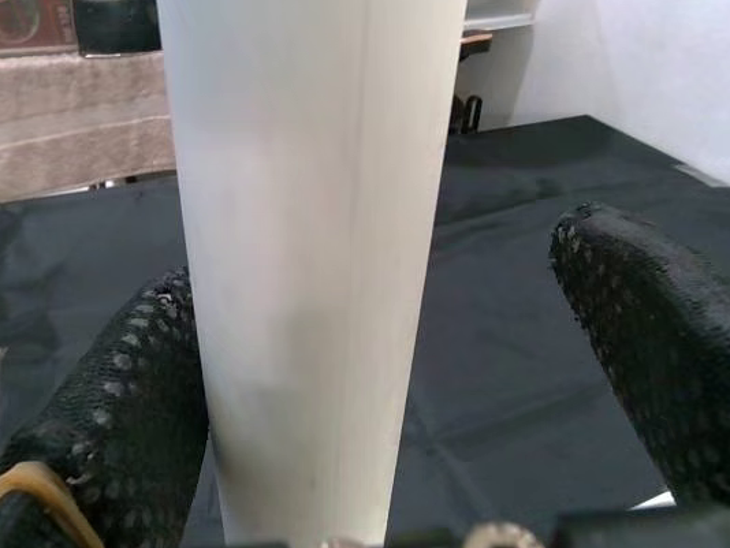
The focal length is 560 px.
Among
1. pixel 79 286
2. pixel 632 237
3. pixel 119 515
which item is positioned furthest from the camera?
pixel 79 286

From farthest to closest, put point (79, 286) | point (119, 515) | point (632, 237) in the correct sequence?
point (79, 286), point (632, 237), point (119, 515)

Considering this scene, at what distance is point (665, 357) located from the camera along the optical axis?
0.232 feet

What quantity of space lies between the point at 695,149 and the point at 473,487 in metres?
0.518

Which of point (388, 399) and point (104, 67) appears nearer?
point (388, 399)

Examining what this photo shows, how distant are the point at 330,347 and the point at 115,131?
31.35 inches

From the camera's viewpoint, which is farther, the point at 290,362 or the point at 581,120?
the point at 581,120

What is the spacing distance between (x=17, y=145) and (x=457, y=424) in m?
0.684

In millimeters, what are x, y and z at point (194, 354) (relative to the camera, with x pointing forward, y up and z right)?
(80, -12, -25)

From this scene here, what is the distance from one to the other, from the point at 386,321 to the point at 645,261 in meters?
0.037

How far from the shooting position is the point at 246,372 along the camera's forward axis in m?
0.070

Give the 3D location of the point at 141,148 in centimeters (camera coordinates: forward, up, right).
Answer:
(78.3, 18.3, -32.5)

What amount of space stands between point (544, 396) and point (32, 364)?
341mm

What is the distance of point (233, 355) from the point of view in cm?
6.9

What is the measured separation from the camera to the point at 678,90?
652mm

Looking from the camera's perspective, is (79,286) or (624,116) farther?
(624,116)

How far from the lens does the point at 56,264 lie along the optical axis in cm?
40.3

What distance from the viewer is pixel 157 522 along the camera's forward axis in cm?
6.6

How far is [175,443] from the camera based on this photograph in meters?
0.072

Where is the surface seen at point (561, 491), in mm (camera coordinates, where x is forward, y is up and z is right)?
(343, -131, 118)

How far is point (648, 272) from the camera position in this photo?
76 mm

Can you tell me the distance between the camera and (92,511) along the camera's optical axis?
0.058m

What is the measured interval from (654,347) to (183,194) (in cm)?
6.2
